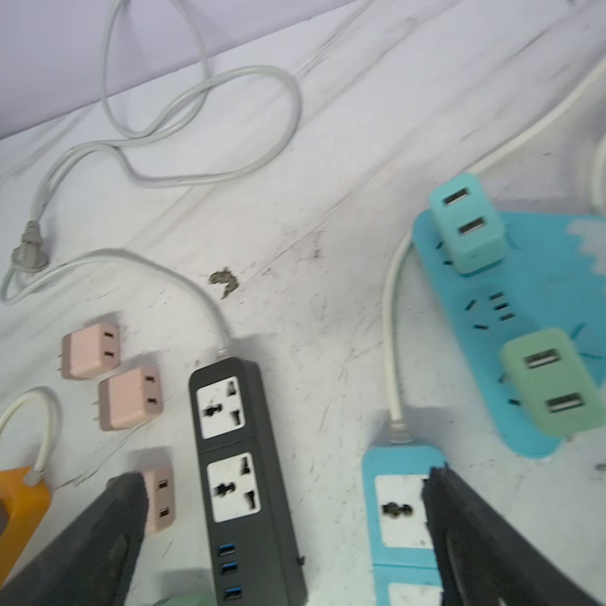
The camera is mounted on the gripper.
From the camera's view, which side of the socket strip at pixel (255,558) faces away from the teal socket block at pixel (464,213), left or right, so a sideways reach there won't hit the teal socket block at pixel (464,213)? Left
If the socket strip is tapped gently on its right side as the camera sees it, so it shifts a bit, are the teal socket block at pixel (464,213) and the socket strip closer together or further apart afterwards? Further apart
Scanning this photo from bottom to top, which do you reach first, the teal socket block at pixel (464,213) or the socket strip? The socket strip
